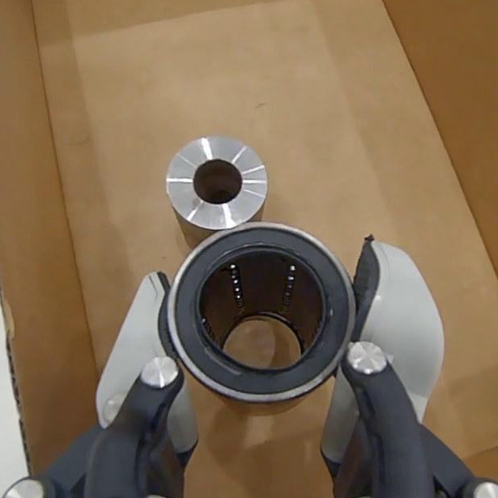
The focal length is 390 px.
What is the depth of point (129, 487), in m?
0.064
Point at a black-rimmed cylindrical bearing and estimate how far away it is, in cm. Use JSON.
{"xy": [261, 324], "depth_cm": 18.1}
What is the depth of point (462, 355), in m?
0.186
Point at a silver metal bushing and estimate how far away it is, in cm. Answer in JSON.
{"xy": [217, 189], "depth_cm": 15.3}
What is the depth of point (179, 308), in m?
0.105
